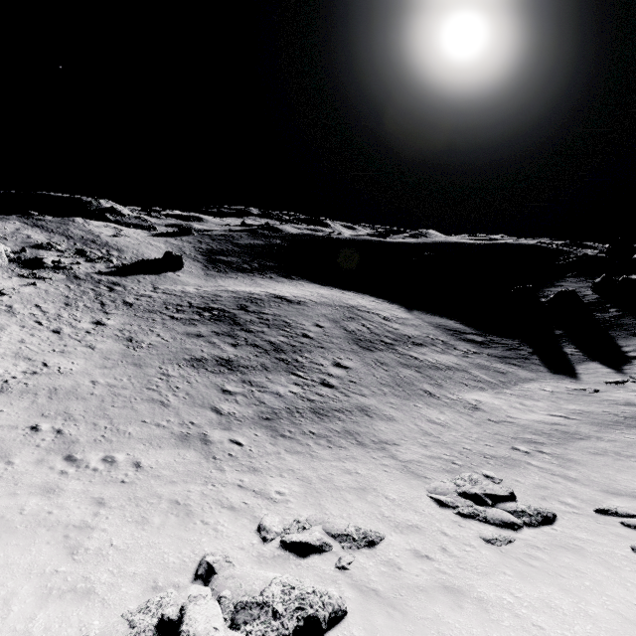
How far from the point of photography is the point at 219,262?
5600 centimetres

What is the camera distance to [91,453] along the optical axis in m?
11.7

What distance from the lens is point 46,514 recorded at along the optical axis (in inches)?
335

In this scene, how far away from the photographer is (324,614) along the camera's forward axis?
621 centimetres

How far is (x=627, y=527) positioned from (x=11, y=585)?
15.7 metres

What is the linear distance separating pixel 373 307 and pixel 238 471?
1187 inches

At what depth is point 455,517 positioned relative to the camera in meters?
10.1

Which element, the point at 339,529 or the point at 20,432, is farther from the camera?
the point at 20,432

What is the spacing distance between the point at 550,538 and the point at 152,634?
10273 millimetres

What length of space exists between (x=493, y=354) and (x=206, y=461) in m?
25.8

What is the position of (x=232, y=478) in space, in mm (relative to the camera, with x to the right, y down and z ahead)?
(-3071, 5733, 11359)

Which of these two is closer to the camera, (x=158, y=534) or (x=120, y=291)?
(x=158, y=534)

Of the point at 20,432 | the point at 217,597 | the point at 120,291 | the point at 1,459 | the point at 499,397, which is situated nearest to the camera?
the point at 217,597

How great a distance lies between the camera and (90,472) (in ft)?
35.2

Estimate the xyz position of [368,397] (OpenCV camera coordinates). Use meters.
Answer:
(3.08, 4.85, 19.52)

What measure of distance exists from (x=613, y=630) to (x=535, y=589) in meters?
1.35

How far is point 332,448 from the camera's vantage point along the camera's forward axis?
46.9 feet

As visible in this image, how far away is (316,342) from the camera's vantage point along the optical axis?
26719 mm

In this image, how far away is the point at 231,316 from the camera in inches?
1201

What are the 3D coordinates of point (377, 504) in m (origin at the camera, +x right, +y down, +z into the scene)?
(1.96, 6.16, 10.52)

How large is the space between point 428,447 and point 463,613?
8.56 m

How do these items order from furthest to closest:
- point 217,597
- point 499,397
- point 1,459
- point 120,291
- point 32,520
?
point 120,291 → point 499,397 → point 1,459 → point 32,520 → point 217,597

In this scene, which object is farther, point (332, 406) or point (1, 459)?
point (332, 406)
